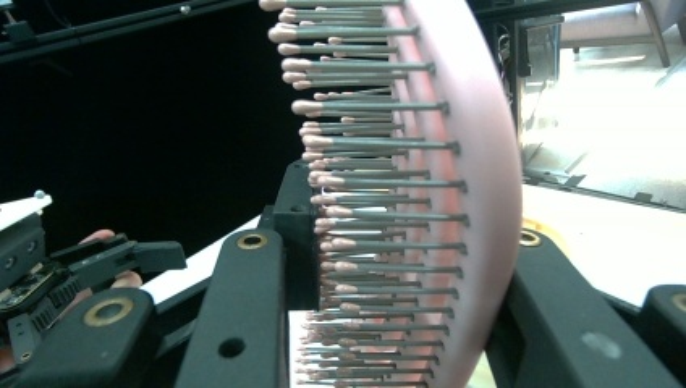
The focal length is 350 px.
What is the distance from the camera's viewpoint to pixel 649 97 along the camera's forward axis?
7.096 ft

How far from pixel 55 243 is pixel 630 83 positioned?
329.8 cm

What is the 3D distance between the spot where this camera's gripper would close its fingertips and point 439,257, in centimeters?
4.5

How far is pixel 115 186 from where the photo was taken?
41.27 inches

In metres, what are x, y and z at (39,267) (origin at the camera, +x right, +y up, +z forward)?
(-0.222, -0.054, 0.256)

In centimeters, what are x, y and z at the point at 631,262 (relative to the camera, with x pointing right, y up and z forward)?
(25.8, -6.2, 31.1)

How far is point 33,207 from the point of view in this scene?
0.250 m

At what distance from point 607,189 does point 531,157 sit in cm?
44.0

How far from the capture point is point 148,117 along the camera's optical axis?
103.5cm

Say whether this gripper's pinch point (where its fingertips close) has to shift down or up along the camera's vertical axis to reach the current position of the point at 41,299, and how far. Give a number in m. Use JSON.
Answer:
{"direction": "down", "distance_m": 0.066}

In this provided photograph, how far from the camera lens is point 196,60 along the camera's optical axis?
105.0 cm

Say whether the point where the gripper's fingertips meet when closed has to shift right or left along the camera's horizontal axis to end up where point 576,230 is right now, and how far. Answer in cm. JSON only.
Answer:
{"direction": "right", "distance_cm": 23.6}

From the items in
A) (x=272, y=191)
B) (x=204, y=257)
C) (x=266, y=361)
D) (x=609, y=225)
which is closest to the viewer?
(x=266, y=361)

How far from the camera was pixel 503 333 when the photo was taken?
6.9 cm

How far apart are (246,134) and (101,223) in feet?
1.702

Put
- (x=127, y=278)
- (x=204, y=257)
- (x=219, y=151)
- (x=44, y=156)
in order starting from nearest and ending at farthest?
(x=127, y=278) < (x=204, y=257) < (x=44, y=156) < (x=219, y=151)

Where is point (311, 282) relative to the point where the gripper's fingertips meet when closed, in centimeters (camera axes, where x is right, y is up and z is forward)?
(-1.6, -1.5, -2.8)

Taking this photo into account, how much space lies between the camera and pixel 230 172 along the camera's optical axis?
47.77 inches

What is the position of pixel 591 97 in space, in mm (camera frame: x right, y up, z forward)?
(1703, 657, 2388)

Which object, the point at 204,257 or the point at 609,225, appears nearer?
the point at 609,225

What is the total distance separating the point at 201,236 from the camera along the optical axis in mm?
1219

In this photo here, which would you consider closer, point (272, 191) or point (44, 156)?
point (44, 156)

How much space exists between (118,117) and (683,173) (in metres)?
2.144

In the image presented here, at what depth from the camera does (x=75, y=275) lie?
0.262 meters

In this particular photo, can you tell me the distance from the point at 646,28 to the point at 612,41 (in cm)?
20.7

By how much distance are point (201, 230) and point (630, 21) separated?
329.7cm

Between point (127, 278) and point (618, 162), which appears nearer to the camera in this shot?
point (127, 278)
